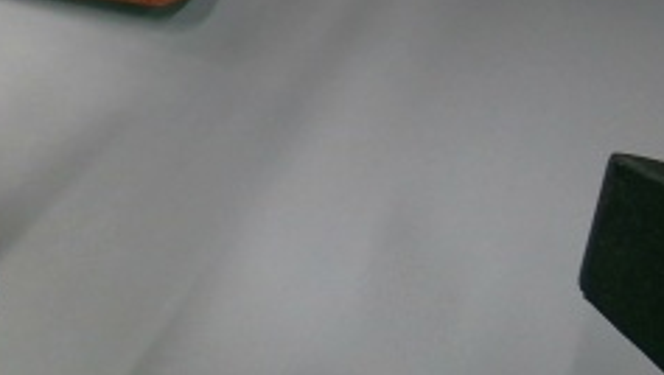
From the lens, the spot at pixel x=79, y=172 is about 6.3 inches away.
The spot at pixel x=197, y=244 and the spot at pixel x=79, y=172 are 1.6 inches apart.
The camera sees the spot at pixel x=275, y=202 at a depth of 6.3 inches.
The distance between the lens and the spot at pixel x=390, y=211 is 6.3 inches.
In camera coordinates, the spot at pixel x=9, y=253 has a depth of 5.6 inches.
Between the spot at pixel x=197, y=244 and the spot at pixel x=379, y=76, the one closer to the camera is the spot at pixel x=197, y=244.
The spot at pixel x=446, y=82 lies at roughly 7.5 inches from the camera.
